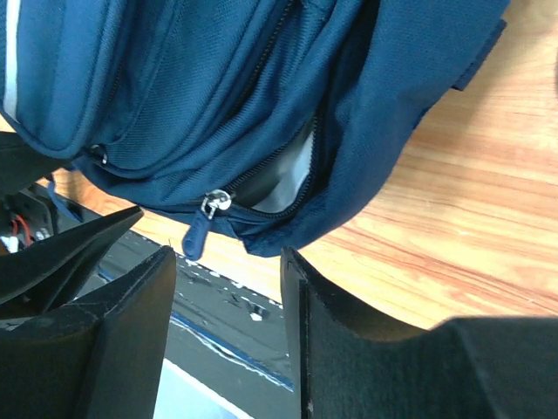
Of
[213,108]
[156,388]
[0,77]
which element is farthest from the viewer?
[0,77]

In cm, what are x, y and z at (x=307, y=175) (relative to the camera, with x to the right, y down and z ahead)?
(1.1, -1.3, 14.8)

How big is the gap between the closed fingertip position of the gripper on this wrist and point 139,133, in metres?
0.067

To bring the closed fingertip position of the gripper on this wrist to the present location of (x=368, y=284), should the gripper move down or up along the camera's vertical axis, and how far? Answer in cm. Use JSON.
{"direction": "down", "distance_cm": 2.2}

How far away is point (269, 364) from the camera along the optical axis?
0.273 m

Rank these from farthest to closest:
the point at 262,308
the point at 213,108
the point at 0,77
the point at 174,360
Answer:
the point at 174,360 → the point at 262,308 → the point at 0,77 → the point at 213,108

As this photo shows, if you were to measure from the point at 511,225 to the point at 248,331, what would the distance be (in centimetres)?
18.1

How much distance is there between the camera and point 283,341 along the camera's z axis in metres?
0.260

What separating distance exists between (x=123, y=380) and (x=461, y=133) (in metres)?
0.158

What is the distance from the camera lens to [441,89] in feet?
0.419

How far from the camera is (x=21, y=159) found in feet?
0.649

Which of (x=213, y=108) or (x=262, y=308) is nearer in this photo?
(x=213, y=108)

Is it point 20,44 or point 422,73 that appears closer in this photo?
point 422,73

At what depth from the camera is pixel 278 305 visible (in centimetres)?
25.2

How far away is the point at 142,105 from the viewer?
15.1 cm

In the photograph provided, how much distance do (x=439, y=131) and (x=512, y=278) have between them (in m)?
0.073

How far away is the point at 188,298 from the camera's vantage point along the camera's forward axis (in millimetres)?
298

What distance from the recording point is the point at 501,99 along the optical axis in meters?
0.156

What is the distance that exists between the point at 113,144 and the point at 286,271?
0.105 m

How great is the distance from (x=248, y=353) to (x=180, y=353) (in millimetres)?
76

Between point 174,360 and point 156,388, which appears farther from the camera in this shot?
point 174,360

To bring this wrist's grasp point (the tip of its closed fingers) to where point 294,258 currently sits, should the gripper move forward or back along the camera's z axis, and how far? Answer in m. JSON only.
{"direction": "back", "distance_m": 0.022}

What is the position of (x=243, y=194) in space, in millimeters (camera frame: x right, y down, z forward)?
(-16, -7, 161)

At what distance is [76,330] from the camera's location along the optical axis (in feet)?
0.210

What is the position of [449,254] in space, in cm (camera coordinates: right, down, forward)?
(8.0, 2.1, 18.6)

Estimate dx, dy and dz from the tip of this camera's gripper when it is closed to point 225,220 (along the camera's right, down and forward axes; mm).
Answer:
(-4, -14, 22)

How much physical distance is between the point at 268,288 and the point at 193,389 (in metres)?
0.151
